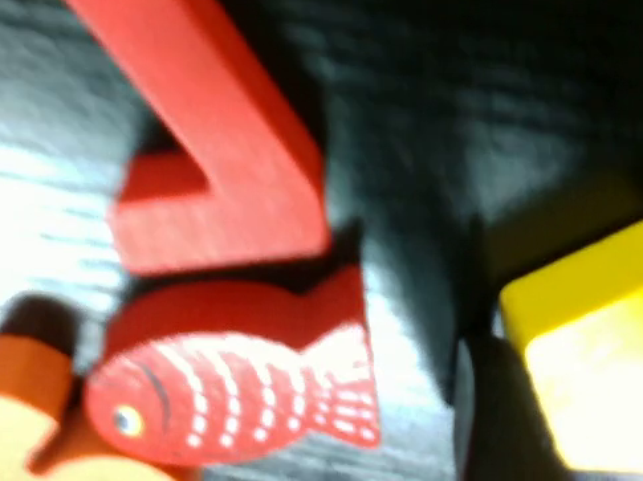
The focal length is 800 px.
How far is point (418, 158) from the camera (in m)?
0.103
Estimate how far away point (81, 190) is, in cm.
10.5
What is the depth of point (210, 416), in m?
0.109
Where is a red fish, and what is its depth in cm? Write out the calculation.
Position in the image: (237, 388)
Endpoints: (83, 387), (371, 353)
Span in pixels = √((371 − 83)² + (387 − 353)²) = 290 px
True span ≈ 3.9 cm
Depth = focal length × true span / span in pixels = 800 × 3.9 / 290 = 10.8 cm
